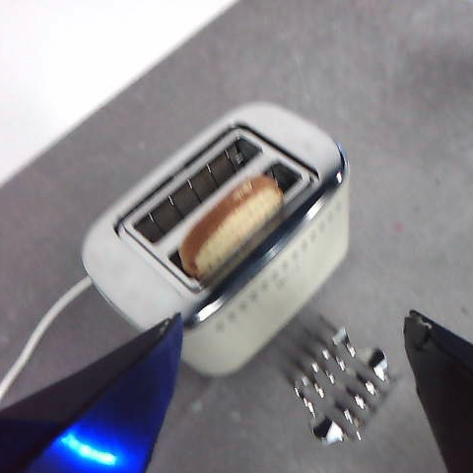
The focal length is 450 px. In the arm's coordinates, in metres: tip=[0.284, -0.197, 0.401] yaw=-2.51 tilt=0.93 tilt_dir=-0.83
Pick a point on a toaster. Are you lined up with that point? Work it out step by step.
Toaster: at (267, 288)
Spot straight below the gripper: (349, 466)
Error right in the picture ~ -0.061 m
Error up in the picture ~ 0.132 m
Picture right, in the arm's axes = (cos(yaw), sin(yaw)) = (cos(-2.51), sin(-2.51)) = (-0.807, -0.590)
Picture up, in the arm's axes = (-sin(yaw), cos(yaw)) = (0.590, -0.807)
Move = error right * picture right + error up * picture up = -0.061 * (-0.807, -0.590) + 0.132 * (0.590, -0.807) = (0.127, -0.071) m
Target = tip + move = (0.284, -0.197) + (0.127, -0.071) = (0.411, -0.268) m
Length of the move = sqrt(0.127**2 + (-0.071)**2) = 0.145 m
Lined up (within 0.02 m)? 0.145 >= 0.02, so no
